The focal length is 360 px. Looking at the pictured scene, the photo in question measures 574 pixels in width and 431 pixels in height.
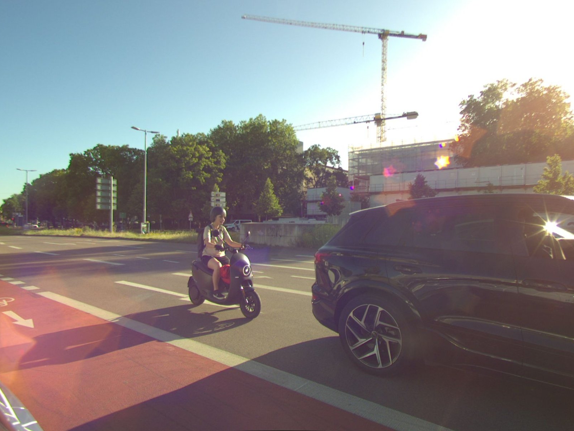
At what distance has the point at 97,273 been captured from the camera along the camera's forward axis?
10.2m

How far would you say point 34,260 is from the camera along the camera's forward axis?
1374cm

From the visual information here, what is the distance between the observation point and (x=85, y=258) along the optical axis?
1448cm

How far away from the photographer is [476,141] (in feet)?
182

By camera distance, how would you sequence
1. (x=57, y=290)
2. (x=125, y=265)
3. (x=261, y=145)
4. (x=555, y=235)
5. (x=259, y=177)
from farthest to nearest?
(x=261, y=145), (x=259, y=177), (x=125, y=265), (x=57, y=290), (x=555, y=235)

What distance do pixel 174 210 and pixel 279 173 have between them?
1041 inches

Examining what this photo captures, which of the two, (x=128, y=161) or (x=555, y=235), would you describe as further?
(x=128, y=161)

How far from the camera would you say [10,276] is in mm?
9934

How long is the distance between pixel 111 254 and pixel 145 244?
6.12 m

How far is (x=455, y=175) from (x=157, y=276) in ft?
150

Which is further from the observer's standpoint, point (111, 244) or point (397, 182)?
point (397, 182)

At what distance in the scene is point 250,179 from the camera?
74917mm

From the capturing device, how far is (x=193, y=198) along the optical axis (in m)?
62.1

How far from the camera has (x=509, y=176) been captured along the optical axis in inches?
1700

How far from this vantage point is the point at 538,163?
41451mm

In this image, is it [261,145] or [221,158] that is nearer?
[221,158]

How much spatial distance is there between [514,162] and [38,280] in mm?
59926

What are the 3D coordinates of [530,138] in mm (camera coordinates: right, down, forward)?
(35514, -10918, 52594)

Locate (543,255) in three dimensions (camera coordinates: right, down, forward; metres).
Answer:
(1.86, 0.28, 2.62)

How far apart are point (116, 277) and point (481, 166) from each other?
184 ft

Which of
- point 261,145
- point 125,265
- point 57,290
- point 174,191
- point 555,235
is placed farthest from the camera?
point 261,145

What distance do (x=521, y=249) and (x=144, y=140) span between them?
29.9 m

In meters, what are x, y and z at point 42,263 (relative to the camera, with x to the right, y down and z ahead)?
(-8.86, 1.69, 12.89)
